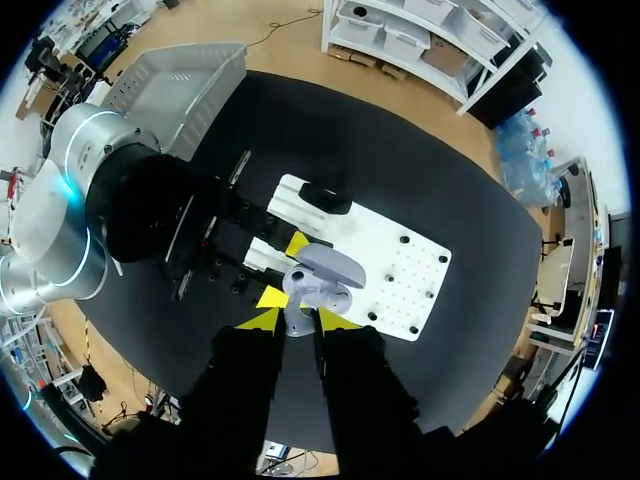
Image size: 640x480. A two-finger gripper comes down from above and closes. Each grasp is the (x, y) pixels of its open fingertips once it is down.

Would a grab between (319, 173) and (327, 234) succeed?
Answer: No

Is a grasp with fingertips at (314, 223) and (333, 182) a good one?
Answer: Yes

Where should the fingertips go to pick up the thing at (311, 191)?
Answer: [[316, 217], [330, 186]]

